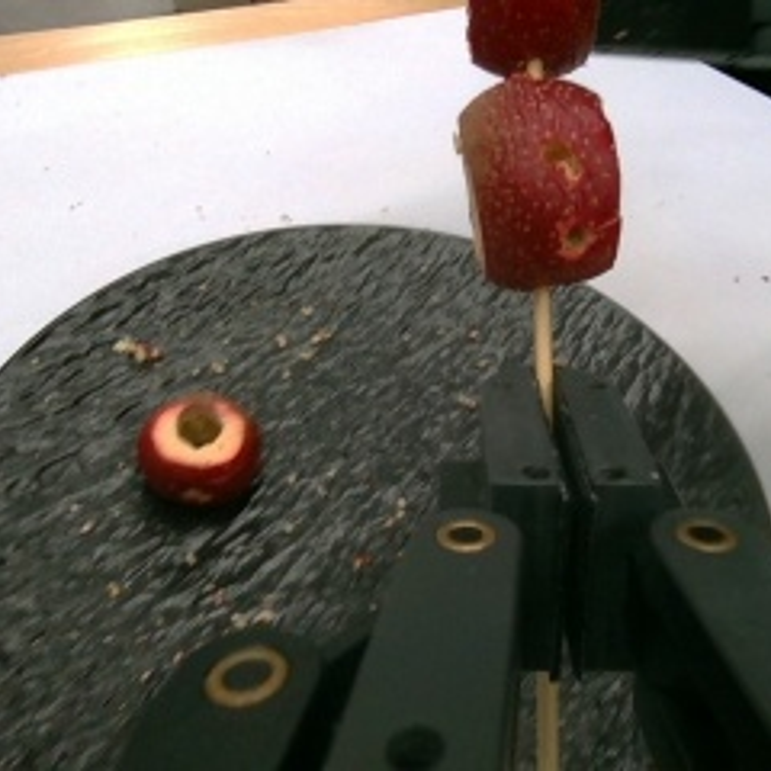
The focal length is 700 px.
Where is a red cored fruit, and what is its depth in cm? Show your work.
Pixel: (538, 139)
Edge pixels: (526, 76), (559, 283)
Span in pixels = √((559 - 526)² + (283 - 76)²) = 210 px
Physical span ≈ 2.4 cm
Depth = focal length × physical span / span in pixels = 700 × 2.4 / 210 = 8.0 cm
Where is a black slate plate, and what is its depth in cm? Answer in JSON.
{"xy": [75, 583], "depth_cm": 15.5}
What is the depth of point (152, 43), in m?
0.385
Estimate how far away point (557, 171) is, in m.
0.078
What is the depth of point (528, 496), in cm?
7.7
